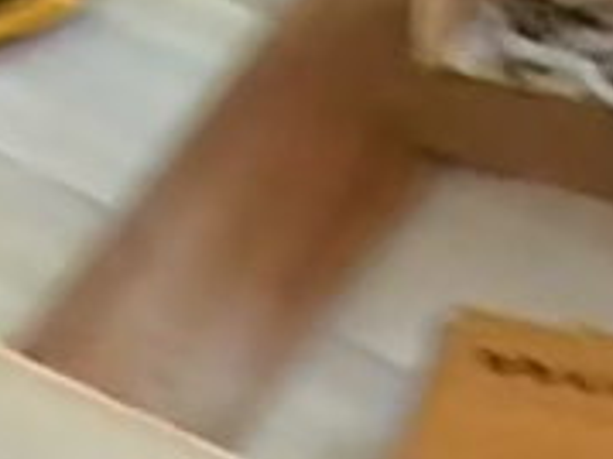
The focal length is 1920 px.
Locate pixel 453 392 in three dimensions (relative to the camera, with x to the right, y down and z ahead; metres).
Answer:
(0.046, 0.051, 0.600)

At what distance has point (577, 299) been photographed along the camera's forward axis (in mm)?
655

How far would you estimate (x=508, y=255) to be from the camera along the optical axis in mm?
661

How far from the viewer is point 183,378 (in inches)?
25.58

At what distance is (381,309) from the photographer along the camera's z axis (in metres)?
0.659

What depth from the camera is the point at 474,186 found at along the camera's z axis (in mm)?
667

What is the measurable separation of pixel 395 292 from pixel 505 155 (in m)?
0.061

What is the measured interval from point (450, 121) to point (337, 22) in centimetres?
5.5

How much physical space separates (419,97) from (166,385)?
13.3cm

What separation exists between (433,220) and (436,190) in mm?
11

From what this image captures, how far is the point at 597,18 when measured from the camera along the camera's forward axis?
0.697 m

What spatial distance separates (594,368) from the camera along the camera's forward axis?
0.596 meters

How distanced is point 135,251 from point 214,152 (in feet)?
0.149

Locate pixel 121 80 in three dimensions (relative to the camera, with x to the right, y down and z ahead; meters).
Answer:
(-0.065, -0.053, 0.702)

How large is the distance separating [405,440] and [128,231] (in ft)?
0.434

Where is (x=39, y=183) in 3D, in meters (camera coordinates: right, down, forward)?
(-0.092, -0.016, 0.685)

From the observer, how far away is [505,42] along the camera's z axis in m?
0.685

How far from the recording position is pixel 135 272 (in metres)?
0.663
